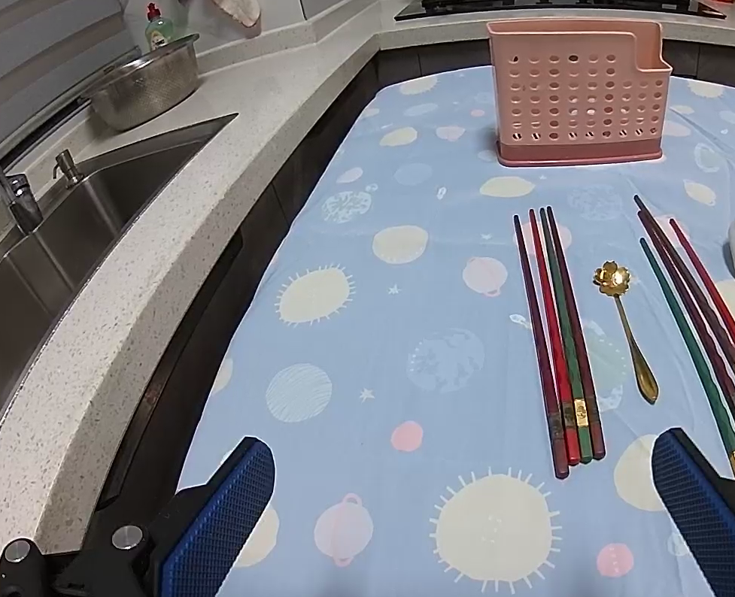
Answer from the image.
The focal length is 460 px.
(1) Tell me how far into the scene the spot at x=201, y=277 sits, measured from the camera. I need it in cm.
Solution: 39.4 centimetres
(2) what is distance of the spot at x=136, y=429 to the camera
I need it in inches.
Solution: 12.0 inches
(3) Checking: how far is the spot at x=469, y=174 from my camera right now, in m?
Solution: 0.459 metres
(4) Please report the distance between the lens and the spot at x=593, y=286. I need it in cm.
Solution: 31.2 centimetres
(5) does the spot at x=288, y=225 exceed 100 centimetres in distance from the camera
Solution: nope
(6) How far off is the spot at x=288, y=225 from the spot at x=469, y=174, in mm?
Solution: 241 millimetres
